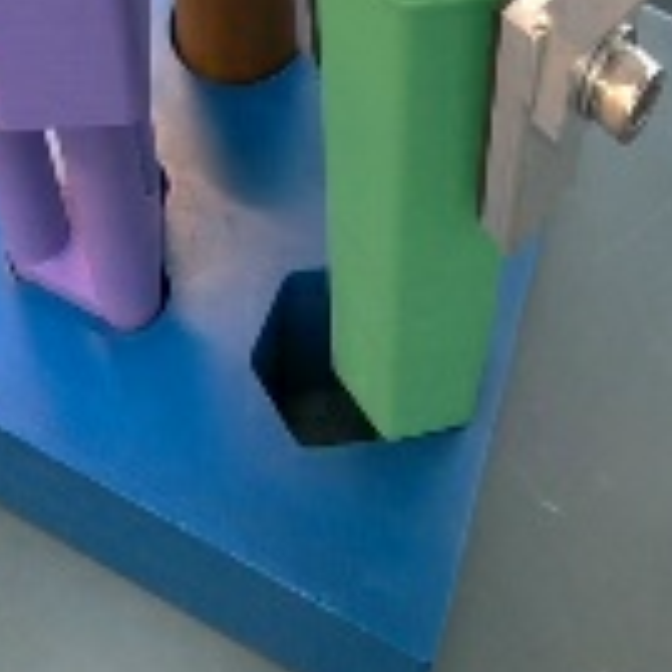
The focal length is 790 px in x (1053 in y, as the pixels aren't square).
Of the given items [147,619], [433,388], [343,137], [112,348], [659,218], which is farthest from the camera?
[659,218]

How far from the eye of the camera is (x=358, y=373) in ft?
0.596

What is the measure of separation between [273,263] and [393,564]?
6.9 cm

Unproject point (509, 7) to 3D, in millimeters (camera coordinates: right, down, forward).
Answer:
(24, -34, 105)

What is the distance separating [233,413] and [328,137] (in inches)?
2.77

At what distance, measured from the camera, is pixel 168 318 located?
0.671ft

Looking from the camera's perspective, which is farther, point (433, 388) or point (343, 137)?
point (433, 388)

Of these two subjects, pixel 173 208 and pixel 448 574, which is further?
pixel 173 208

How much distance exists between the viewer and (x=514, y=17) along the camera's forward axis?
0.104 meters

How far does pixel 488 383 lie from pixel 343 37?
98mm

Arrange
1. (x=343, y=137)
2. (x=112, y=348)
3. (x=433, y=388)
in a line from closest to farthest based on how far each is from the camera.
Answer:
1. (x=343, y=137)
2. (x=433, y=388)
3. (x=112, y=348)

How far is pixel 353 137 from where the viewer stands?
0.134 meters

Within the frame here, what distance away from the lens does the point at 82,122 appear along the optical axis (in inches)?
5.86

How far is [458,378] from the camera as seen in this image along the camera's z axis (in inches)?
6.96

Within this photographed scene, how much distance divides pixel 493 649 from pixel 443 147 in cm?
13.6

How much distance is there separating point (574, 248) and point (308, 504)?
0.146 meters

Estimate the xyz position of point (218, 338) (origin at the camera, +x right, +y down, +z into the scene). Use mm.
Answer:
(-30, 0, 203)

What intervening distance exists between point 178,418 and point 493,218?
9.5 cm

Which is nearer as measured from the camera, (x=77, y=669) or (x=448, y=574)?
(x=448, y=574)

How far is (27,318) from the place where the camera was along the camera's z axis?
0.203m

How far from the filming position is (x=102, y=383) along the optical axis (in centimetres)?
19.7

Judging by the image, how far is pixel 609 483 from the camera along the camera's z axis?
24.6 cm

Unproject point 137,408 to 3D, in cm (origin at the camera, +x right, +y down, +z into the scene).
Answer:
(-4.7, 1.3, 19.4)
